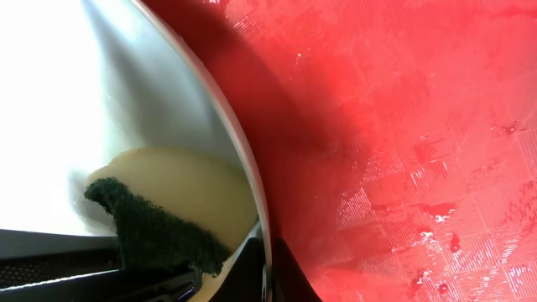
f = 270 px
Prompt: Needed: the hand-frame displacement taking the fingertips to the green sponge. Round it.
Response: 3 cm left, 1 cm up and 1 cm back, relative to the hand.

